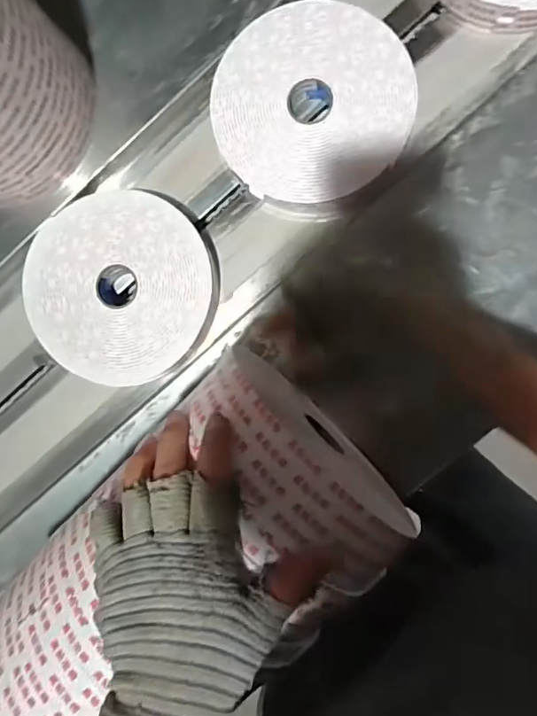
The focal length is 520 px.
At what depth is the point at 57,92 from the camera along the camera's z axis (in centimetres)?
43.5

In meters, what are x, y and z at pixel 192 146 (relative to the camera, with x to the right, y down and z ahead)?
(-0.074, -0.207, 0.505)

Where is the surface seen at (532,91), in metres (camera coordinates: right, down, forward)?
(0.229, -0.231, 0.442)

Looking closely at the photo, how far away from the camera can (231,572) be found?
0.28 meters

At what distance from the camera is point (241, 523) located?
0.30 m

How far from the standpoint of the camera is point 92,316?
0.49 meters

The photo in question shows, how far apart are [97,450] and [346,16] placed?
0.46 m

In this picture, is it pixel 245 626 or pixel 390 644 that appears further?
pixel 390 644

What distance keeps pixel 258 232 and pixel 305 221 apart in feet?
0.16

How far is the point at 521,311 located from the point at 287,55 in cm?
31.1

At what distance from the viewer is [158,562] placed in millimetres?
287

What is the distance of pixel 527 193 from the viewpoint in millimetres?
448

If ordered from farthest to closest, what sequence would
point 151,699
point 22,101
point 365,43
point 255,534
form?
1. point 365,43
2. point 22,101
3. point 255,534
4. point 151,699

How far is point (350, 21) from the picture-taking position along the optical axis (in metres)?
0.45

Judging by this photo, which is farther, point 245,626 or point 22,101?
point 22,101

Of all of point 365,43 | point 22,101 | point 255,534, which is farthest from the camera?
point 365,43

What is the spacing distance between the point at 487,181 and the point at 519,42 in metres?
0.14

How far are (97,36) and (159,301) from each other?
259 mm

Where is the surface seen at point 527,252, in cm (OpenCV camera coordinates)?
(22.6, -9.2, 45.0)

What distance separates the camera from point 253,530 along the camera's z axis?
30.6cm

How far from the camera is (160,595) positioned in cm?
27.9

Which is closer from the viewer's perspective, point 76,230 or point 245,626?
point 245,626

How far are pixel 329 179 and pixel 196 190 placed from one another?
0.14 meters
